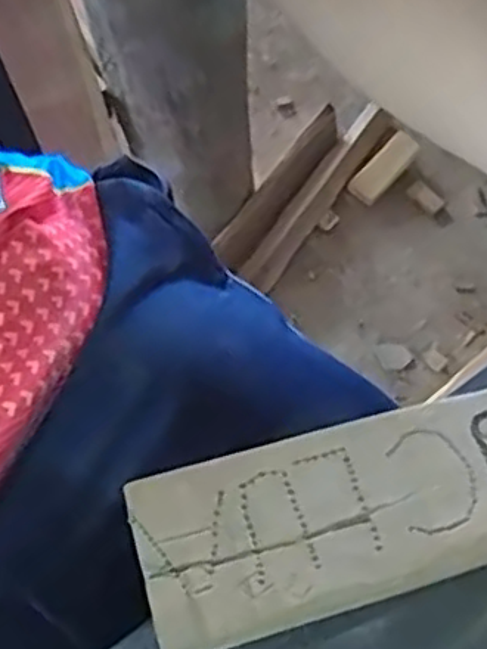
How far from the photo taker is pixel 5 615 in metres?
0.402

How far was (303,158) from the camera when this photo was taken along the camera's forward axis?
136.0 centimetres

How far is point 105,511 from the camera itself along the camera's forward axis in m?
0.422

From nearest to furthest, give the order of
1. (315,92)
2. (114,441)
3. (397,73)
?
(397,73) → (114,441) → (315,92)

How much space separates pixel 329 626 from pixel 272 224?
0.996 meters

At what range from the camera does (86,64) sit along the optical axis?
3.145ft

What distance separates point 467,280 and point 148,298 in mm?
868

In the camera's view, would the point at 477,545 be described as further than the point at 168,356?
No

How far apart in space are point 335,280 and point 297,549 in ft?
3.151

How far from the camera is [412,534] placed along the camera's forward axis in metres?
0.356

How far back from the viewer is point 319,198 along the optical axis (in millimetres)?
1311

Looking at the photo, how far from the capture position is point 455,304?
1.243 meters

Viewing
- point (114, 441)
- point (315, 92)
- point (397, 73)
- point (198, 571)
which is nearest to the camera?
point (397, 73)

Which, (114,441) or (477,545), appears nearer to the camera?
(477,545)

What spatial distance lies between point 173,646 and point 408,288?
97.6 centimetres

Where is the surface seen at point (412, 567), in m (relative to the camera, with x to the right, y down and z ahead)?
(0.071, 0.101, 0.354)

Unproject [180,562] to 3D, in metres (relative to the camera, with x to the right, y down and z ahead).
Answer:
(-0.025, 0.097, 0.347)

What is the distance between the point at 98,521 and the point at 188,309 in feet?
0.430

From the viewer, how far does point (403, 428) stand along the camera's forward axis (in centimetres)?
37.4

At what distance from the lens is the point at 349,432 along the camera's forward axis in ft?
1.229

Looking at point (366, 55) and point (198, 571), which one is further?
point (198, 571)

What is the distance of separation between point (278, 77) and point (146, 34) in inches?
21.08

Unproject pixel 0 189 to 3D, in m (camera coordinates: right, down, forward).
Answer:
(-0.131, -0.073, 0.458)
